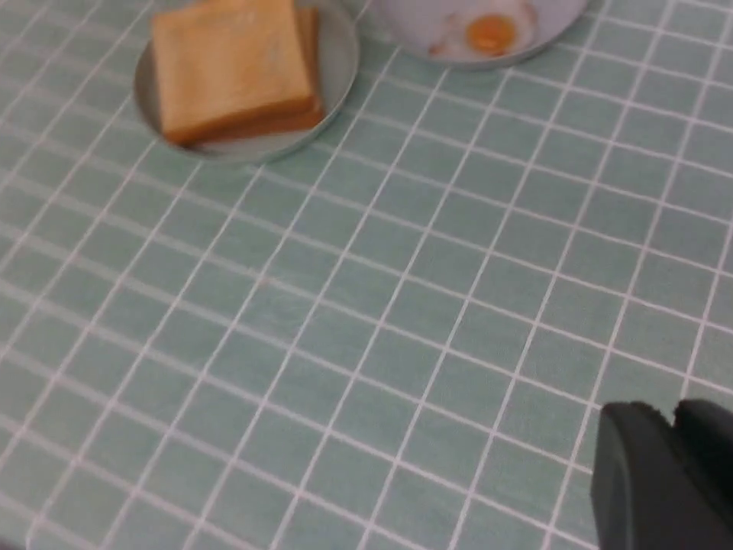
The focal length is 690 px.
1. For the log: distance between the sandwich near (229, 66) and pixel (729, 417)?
0.51 meters.
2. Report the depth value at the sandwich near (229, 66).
0.54 meters.
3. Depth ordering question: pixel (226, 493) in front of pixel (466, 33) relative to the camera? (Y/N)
Y.
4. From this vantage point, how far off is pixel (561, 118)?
0.54 meters.
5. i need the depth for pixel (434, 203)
0.52 meters.
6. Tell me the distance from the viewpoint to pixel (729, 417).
0.10 meters.
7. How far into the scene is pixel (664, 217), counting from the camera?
0.49 meters.
